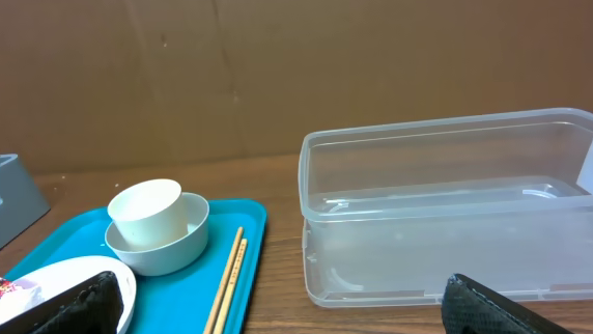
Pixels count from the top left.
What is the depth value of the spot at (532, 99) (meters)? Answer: 0.576 metres
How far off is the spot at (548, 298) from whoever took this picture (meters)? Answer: 0.300 metres
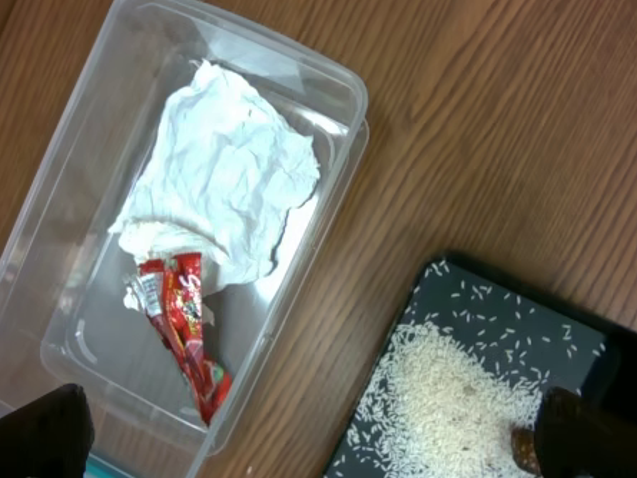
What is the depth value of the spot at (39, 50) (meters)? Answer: 0.431 metres
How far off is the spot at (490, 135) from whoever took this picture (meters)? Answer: 0.382 metres
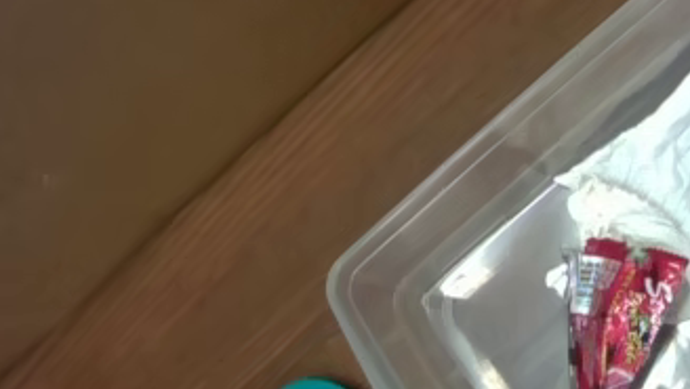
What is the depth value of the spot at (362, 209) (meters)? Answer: 0.506 metres
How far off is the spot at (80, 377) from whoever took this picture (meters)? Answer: 0.611 metres
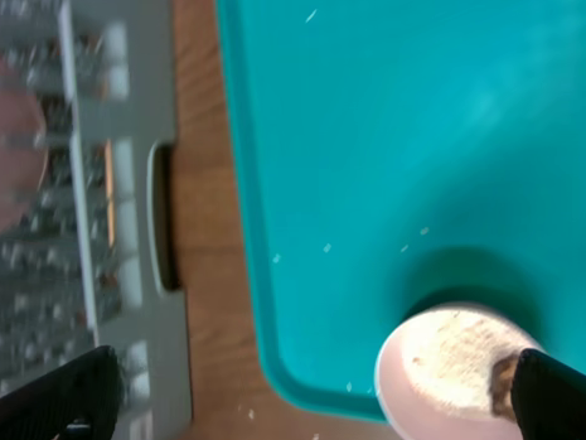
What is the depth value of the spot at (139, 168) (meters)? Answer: 0.387 metres
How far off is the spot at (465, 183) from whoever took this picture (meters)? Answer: 0.298 metres
